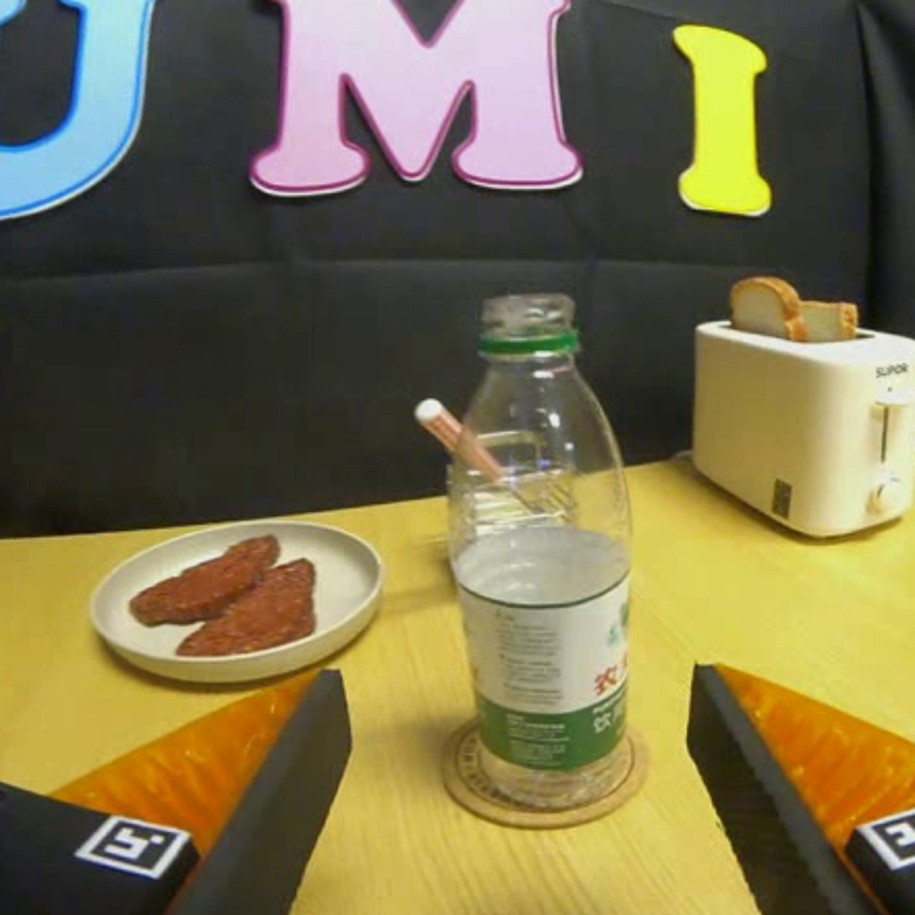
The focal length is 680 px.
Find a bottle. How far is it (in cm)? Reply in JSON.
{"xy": [534, 478], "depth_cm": 19.4}
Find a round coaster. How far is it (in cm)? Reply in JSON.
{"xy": [469, 789], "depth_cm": 22.9}
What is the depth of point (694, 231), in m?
0.769
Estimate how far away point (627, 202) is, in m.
0.717
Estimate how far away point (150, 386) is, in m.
0.525
